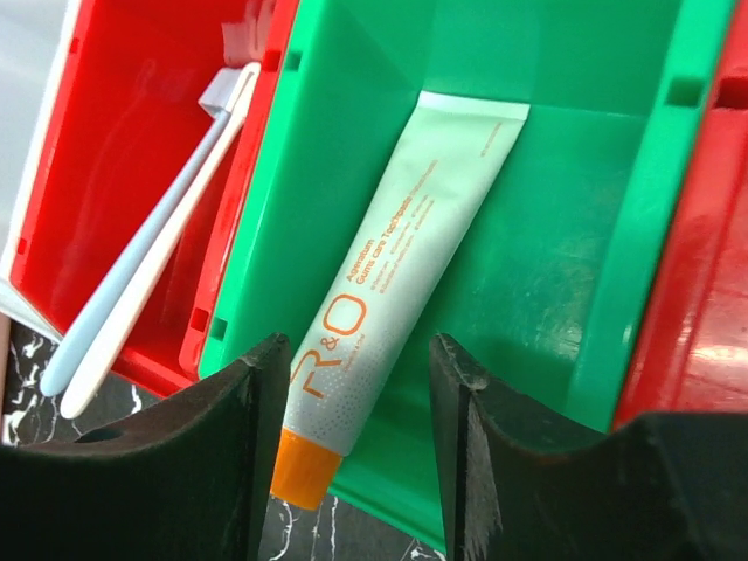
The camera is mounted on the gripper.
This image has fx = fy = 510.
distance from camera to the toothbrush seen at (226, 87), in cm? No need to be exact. Roughly 25 centimeters
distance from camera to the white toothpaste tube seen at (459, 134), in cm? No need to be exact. Roughly 20 centimeters
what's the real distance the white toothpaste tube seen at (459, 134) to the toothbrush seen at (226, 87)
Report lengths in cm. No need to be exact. Roughly 13 centimeters
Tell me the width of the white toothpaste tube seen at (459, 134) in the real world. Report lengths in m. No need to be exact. Roughly 0.03 meters
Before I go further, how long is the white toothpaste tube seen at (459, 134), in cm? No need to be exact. Roughly 17 centimeters
